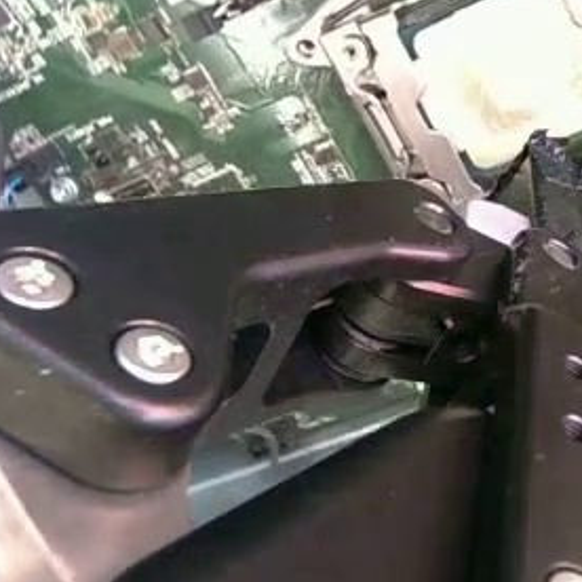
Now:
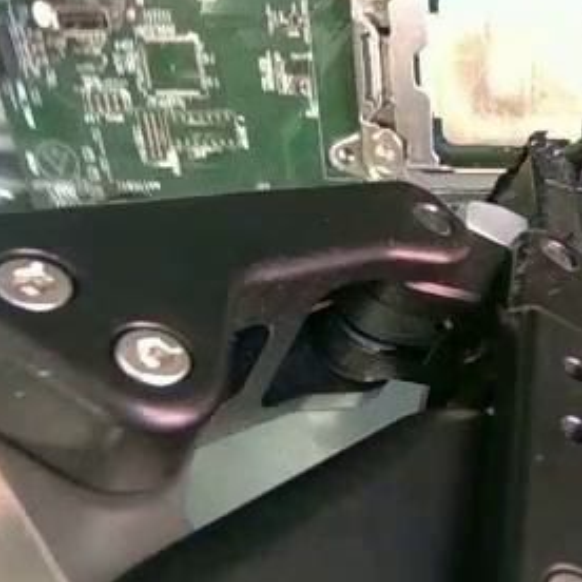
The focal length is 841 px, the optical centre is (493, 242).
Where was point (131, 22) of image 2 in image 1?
[176, 175]
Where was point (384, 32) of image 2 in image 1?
[382, 95]
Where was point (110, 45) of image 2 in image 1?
hidden
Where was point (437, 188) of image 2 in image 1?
hidden
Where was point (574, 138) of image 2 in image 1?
out of view
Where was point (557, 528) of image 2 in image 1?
on the gripper
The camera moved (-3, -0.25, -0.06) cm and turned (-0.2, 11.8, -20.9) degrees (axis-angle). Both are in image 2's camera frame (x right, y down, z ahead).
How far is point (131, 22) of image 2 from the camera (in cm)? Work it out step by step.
Match in image 1: (176, 175)
Lens distortion: small
With the camera's turn undone = (176, 175) rotated by (0.2, -11.8, 20.9) degrees = (15, 12)
Disparity in x = 15 - 131 = -116 px
Pixels from centre = 15 - 493 = -478 px
Depth = (focal length · move right - pixels from centre · move ahead) / disparity = (841 · (-3) - (-478) · (-0.06)) / (-116) = (-2523 - 28.68) / (-116) = -2551.68 / (-116) = 22.0 cm
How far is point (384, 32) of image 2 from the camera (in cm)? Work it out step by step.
Match in image 1: (382, 95)
Lens distortion: small
With the camera's turn undone = (382, 95) rotated by (0.2, -11.8, 20.9) degrees = (267, 22)
Disparity in x = 267 - 384 = -117 px
Pixels from centre = 267 - 493 = -226 px
Depth = (focal length · move right - pixels from centre · move ahead) / disparity = (841 · (-3) - (-226) · (-0.06)) / (-117) = (-2523 - 13.56) / (-117) = -2536.56 / (-117) = 21.7 cm
